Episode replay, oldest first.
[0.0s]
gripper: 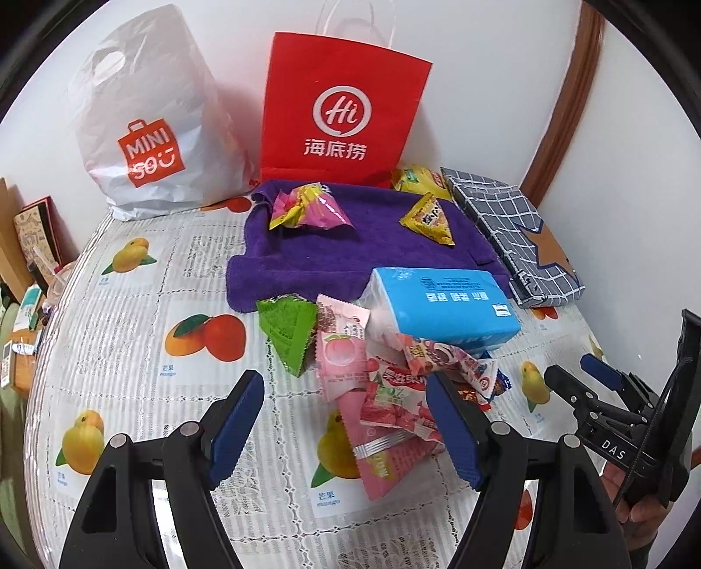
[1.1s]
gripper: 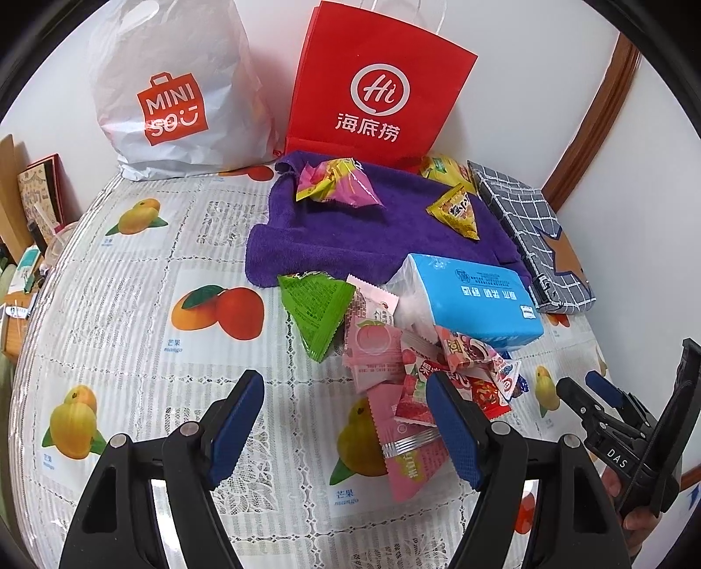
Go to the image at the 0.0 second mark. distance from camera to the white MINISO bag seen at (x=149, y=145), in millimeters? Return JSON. {"answer_mm": 237}
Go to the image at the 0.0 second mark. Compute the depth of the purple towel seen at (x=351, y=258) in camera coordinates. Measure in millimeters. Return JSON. {"answer_mm": 332}
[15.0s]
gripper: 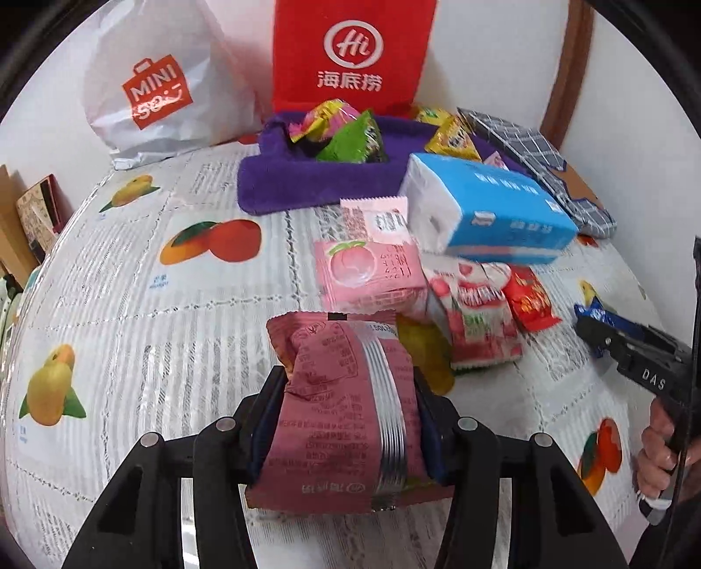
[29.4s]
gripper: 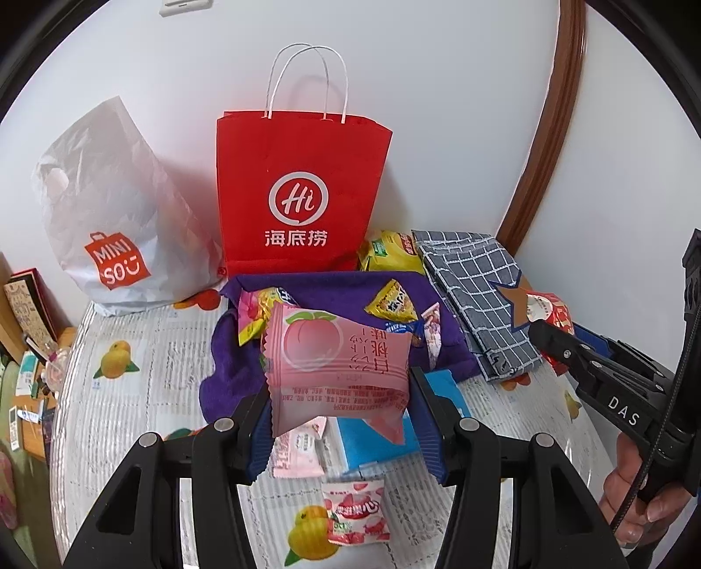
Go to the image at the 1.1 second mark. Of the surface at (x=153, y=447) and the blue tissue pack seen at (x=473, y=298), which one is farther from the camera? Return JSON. {"answer": "blue tissue pack seen at (x=473, y=298)"}
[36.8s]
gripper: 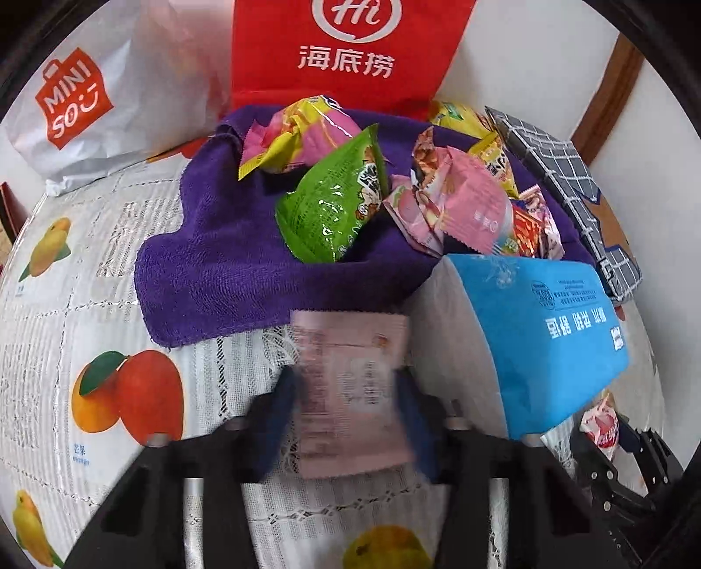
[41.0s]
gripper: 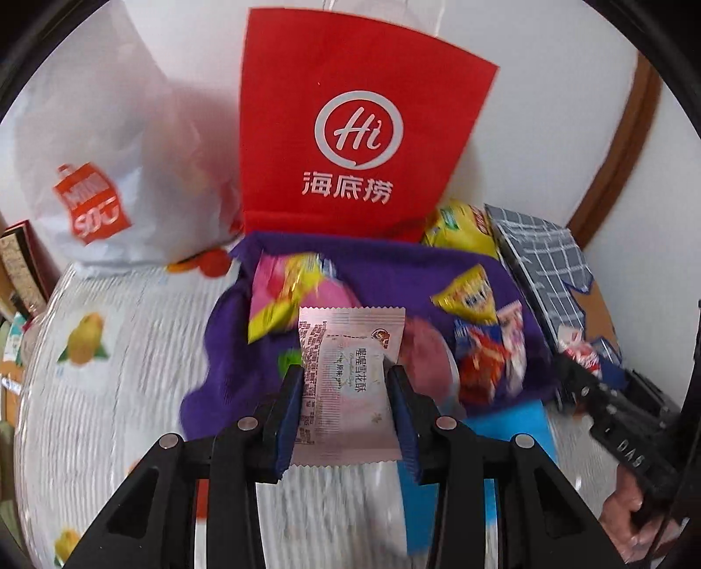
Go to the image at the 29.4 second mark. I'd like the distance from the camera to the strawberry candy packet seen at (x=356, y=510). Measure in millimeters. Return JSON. {"answer_mm": 208}
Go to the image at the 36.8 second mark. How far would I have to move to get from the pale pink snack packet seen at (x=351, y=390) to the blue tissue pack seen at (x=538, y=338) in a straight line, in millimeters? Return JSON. {"answer_mm": 83}
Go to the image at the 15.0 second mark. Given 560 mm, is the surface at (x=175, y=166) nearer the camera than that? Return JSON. {"answer": true}
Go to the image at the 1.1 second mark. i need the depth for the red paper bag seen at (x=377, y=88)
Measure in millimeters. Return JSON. {"answer_mm": 280}
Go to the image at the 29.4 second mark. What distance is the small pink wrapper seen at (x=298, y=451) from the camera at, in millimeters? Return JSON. {"answer_mm": 249}
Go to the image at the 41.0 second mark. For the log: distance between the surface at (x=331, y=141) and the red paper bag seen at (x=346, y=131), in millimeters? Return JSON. {"answer_mm": 17}
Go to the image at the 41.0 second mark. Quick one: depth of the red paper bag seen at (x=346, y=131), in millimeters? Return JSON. {"answer_mm": 214}
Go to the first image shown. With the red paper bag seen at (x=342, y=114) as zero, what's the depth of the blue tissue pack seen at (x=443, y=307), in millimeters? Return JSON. {"answer_mm": -89}
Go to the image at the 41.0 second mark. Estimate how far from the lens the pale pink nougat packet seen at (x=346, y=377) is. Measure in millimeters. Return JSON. {"answer_mm": 114}
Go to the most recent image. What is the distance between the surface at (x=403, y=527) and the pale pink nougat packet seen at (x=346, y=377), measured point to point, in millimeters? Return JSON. {"answer_mm": 108}
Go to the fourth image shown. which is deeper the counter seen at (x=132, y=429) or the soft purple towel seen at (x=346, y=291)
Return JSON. {"answer": "soft purple towel"}
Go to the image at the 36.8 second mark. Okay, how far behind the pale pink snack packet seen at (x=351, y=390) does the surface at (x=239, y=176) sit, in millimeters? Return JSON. {"answer_mm": 36}
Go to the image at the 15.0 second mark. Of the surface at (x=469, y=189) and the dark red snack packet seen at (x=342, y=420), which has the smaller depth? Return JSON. {"answer": "dark red snack packet seen at (x=342, y=420)"}
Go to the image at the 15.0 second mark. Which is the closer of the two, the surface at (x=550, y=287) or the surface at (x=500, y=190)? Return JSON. {"answer": "surface at (x=500, y=190)"}
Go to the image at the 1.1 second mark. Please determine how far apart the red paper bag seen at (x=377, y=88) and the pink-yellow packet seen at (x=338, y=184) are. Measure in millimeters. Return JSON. {"answer_mm": 171}
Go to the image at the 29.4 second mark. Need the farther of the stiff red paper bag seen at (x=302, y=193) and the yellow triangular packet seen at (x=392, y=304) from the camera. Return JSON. {"answer": "yellow triangular packet"}
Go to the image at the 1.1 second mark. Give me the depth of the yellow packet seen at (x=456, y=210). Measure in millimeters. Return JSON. {"answer_mm": 357}
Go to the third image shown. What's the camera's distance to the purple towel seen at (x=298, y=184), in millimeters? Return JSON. {"answer_mm": 199}
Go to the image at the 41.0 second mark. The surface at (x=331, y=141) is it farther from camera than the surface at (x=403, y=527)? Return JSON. {"answer": true}
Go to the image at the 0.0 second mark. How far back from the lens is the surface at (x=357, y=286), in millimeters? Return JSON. {"answer_mm": 275}
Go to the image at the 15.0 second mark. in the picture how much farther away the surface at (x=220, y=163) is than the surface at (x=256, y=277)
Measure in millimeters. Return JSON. {"answer_mm": 98}
